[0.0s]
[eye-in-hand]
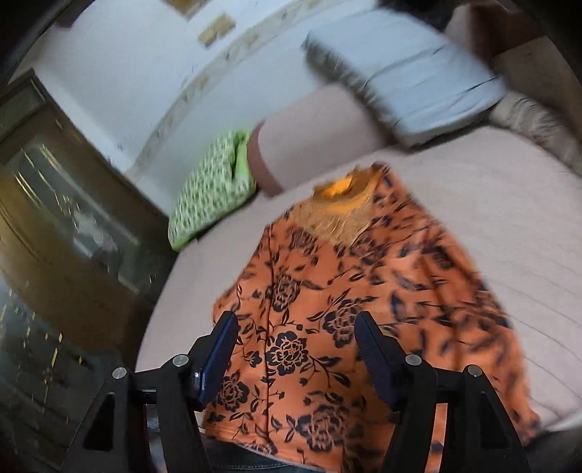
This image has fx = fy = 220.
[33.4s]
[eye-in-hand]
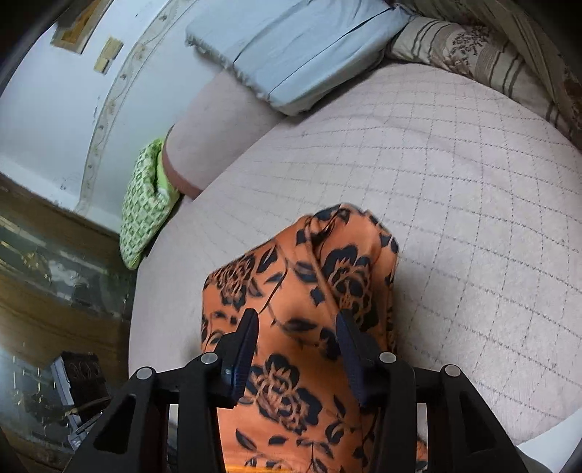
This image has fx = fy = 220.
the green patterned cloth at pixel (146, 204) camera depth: 66.5cm
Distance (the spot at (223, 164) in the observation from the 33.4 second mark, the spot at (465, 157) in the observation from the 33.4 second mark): 60.8cm
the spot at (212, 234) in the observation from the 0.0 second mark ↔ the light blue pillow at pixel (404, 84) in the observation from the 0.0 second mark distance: 78.9cm
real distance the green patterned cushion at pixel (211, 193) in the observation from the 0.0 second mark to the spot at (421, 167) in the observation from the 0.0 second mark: 67.5cm
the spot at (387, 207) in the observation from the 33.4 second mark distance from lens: 21.4cm
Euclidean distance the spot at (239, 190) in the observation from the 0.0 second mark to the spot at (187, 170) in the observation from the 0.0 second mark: 58.6cm
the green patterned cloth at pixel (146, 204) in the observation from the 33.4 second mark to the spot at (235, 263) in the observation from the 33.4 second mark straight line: 65.6cm
